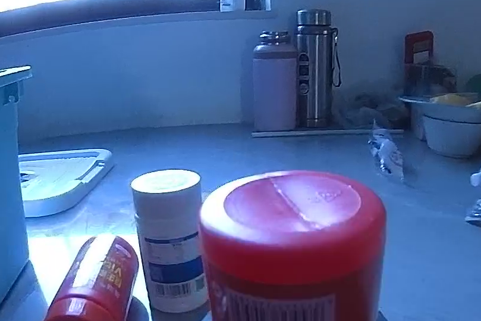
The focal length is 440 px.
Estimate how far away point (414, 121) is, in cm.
83.2
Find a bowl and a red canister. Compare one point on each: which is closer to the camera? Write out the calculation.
Bowl: pixel (453, 124), depth ≈ 66.2 cm
Red canister: pixel (294, 293), depth ≈ 8.6 cm
Comparison: 8.6 < 66.2
Closer: red canister
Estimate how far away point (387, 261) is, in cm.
37.9
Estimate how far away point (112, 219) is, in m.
0.453
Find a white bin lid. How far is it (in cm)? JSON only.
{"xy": [65, 180], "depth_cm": 52.5}
